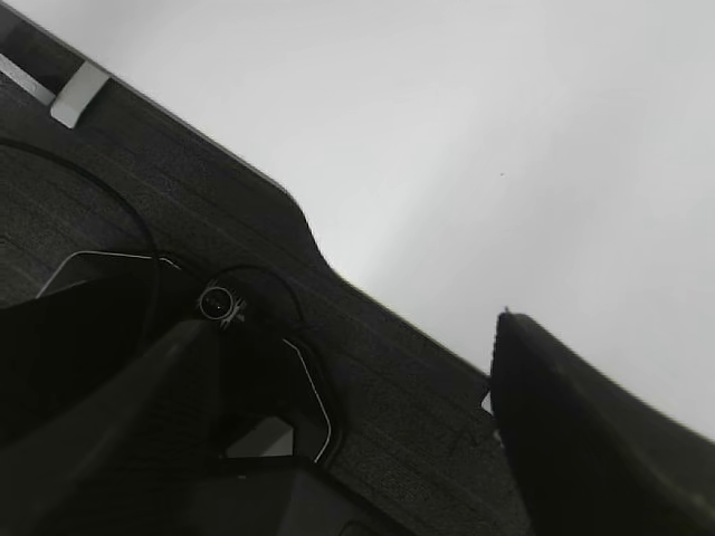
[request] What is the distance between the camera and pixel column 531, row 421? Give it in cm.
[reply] Around 10.0 centimeters
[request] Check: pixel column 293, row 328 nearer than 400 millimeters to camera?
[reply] No
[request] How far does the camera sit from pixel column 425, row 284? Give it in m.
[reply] Around 0.279 meters
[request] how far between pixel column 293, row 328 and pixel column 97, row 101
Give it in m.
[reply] Around 0.537 meters
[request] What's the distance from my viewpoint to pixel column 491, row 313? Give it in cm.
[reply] Around 27.4 centimeters
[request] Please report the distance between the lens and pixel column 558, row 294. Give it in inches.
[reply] Around 10.8 inches
